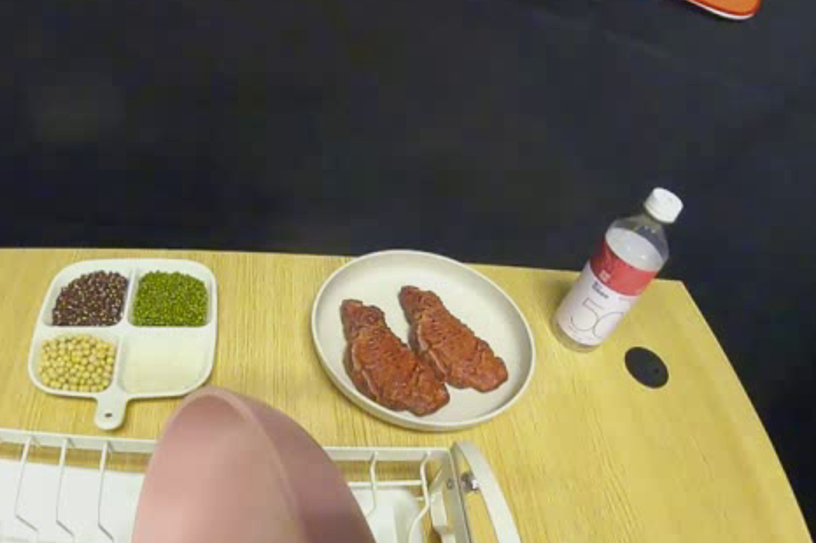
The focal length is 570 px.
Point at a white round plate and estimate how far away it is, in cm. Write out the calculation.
Position in the image: (370, 277)
Edge pixels: (314, 340), (533, 340)
Span in pixels = 533 - 314 = 219 px
True span ≈ 19.1 cm
Depth = focal length · true span / span in pixels = 570 · 19.1 / 219 = 49.7 cm
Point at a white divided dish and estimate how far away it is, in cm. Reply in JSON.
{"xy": [167, 356], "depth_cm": 42.3}
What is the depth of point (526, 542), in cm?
37.5
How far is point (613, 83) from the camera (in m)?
0.467
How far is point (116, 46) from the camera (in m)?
0.405
